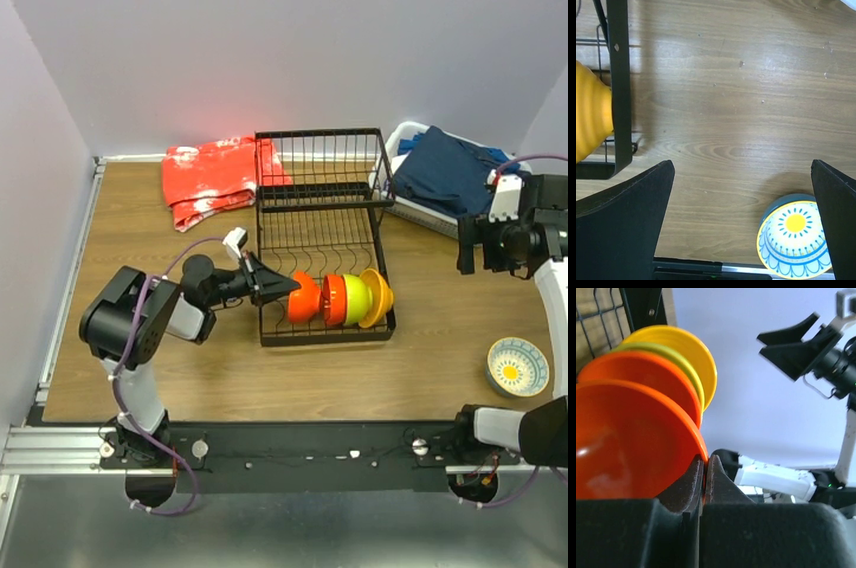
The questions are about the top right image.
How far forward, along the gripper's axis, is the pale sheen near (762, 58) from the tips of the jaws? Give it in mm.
210 mm

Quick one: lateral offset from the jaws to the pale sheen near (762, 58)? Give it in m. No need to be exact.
0.02 m right

